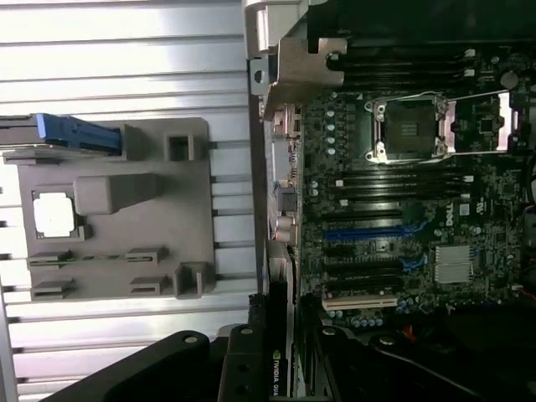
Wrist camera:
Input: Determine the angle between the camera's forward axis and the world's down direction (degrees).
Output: 6°
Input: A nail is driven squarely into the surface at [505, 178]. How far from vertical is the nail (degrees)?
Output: 2°
